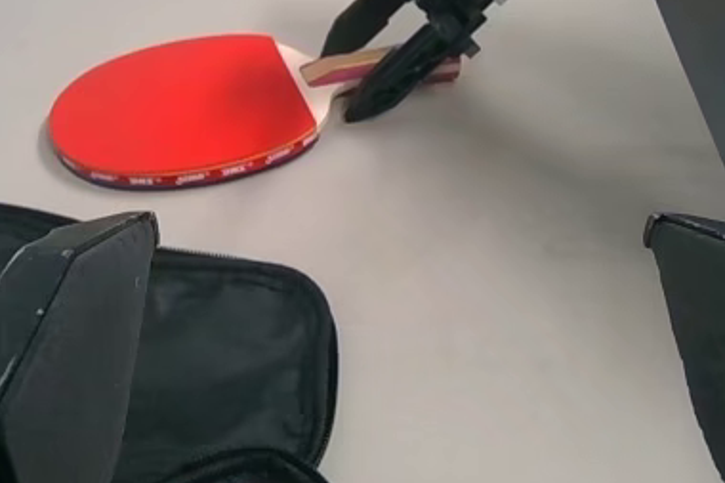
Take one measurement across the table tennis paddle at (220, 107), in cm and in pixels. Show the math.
Real size: about 17.3 cm
Edge pixels: (50, 132), (345, 90)
Apparent size = sqrt((345 - 50)^2 + (132 - 90)^2) = 298 px
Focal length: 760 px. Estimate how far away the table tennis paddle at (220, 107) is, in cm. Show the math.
Distance from the camera = focal length * real size / apparent size = 760 * 17.3 / 298 = 44.1 cm
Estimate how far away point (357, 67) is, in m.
0.45
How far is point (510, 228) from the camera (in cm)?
36.4
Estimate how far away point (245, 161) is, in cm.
40.1
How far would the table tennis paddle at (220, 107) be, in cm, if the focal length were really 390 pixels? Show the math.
Distance from the camera = focal length * real size / apparent size = 390 * 17.3 / 298 = 22.6 cm
